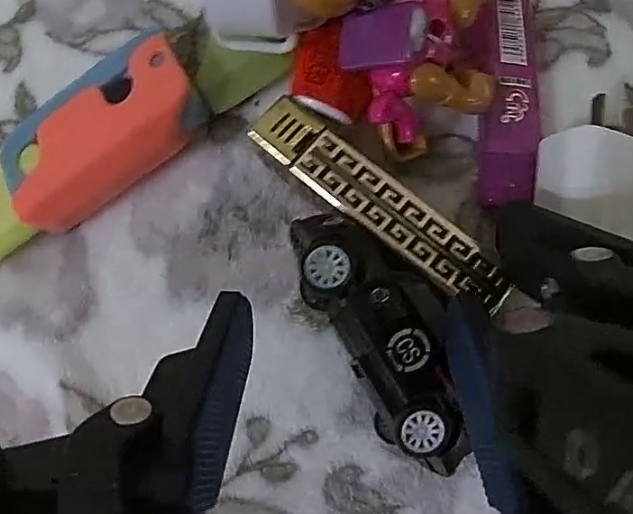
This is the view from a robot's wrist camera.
A straight line from the surface at [402, 170] to the black toy car at [392, 339] would be 57 millimetres long.
Measured point to point, the surface at [360, 242] and the surface at [499, 152] are 50 millimetres apart.
The z-distance from the camera to the black toy car at [392, 339] is 124 millimetres.
The picture puts the surface at [80, 169] at a depth of 154 millimetres.
In camera coordinates, the surface at [63, 24] has a depth of 185 millimetres.
